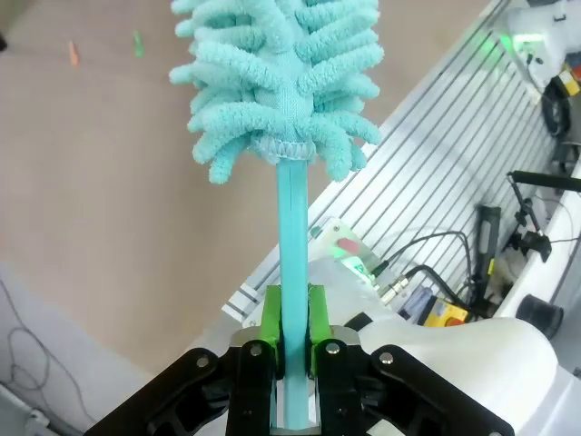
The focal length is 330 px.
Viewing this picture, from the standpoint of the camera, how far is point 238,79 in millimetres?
99

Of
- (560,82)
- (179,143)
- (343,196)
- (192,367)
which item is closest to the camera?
(192,367)

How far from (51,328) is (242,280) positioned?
101.6 cm

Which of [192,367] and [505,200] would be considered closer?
[192,367]

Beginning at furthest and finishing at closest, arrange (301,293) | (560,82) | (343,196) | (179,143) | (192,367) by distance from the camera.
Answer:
(560,82) > (343,196) > (179,143) > (301,293) > (192,367)

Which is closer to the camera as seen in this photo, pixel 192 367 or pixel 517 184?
pixel 192 367

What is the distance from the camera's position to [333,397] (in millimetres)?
83

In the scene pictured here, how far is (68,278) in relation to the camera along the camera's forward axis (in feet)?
0.993

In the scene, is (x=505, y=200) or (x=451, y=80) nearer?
(x=451, y=80)

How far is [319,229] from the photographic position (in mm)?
545

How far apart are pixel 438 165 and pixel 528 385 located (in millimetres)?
481

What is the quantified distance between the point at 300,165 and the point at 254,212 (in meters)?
0.248

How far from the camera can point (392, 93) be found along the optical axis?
37.7 centimetres

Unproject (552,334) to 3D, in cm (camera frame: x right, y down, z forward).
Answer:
(57.9, 23.0, 55.9)

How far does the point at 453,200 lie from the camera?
62.5 cm

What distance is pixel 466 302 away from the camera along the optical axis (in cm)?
69.1

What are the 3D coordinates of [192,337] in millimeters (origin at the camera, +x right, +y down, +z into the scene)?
(-123, 123, 361)

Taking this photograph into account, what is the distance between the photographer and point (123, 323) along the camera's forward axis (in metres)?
0.332

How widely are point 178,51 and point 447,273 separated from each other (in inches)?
25.27

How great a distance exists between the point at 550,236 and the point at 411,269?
399mm

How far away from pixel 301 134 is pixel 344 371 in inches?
2.99

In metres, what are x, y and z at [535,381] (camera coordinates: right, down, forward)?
(0.198, 0.123, 0.202)

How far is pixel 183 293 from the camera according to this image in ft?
1.143
